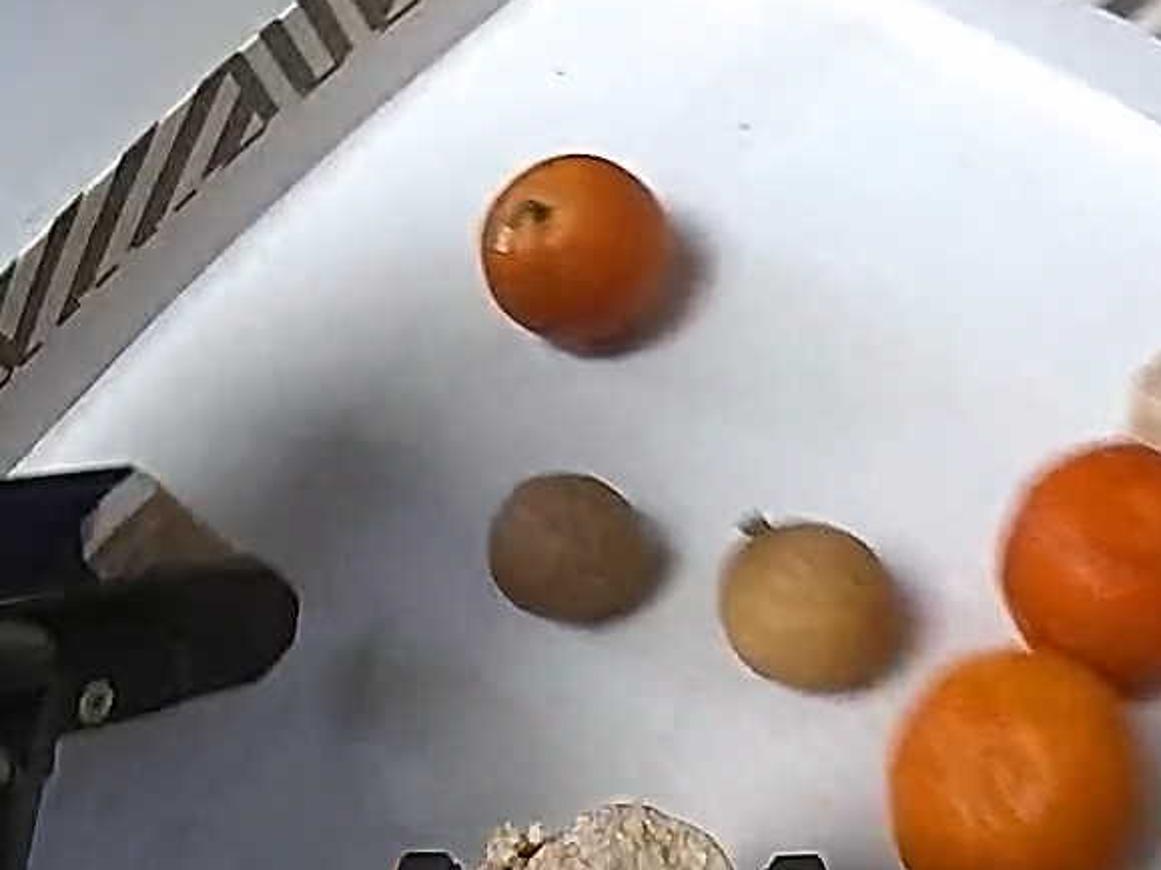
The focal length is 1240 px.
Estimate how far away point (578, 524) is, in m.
0.178
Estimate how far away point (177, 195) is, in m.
0.228
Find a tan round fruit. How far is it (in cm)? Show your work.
Position in the image: (805, 592)
Edge pixels: (718, 601), (904, 613)
Size in pixels = √((904 - 718)² + (613 - 601)²) = 186 px
Real size ≈ 2.5 cm
Distance from the camera = focal length · real size / size in pixels = 1240 · 2.5 / 186 = 16.7 cm
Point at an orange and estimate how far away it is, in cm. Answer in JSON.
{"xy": [1017, 746], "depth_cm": 13.6}
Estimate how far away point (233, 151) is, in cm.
23.1
